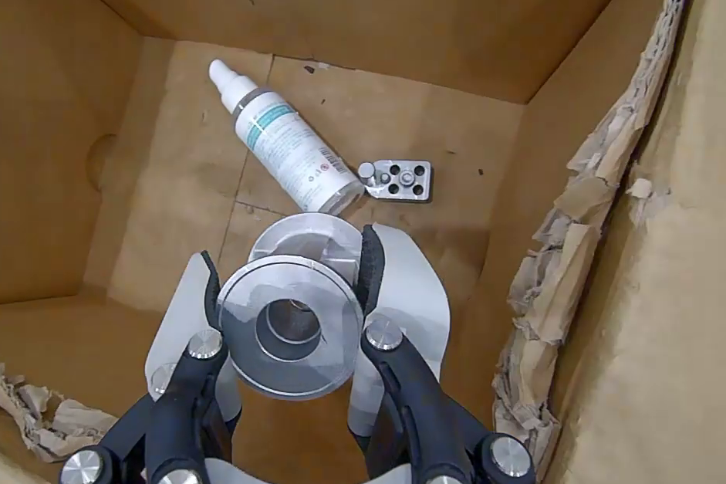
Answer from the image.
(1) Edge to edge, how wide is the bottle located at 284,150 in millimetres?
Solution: Somewhere near 39mm.
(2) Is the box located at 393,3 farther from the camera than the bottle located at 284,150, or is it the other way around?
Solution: The bottle, it's more distant.
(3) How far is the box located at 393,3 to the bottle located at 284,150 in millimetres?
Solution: Roughly 101mm.
